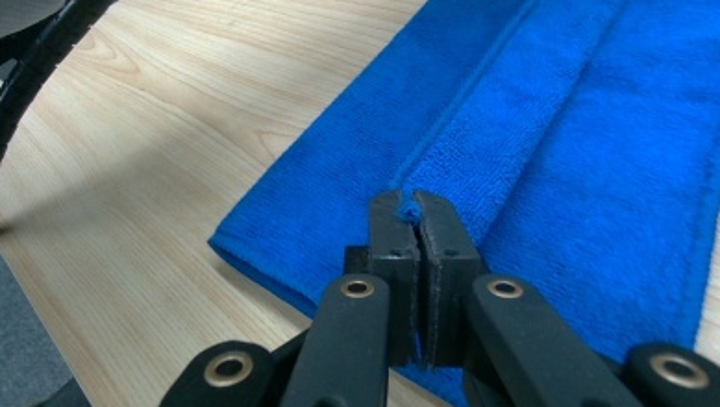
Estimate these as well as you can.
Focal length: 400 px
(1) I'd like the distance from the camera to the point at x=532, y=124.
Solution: Roughly 15.8 cm from the viewpoint.
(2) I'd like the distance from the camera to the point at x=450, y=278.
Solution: Roughly 7.5 cm from the viewpoint.
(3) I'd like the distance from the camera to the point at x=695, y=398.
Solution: Roughly 4.8 cm from the viewpoint.
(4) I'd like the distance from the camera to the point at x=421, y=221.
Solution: Roughly 9.3 cm from the viewpoint.
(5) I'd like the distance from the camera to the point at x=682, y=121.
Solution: Roughly 15.5 cm from the viewpoint.
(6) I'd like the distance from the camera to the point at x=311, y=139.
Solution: Roughly 19.1 cm from the viewpoint.
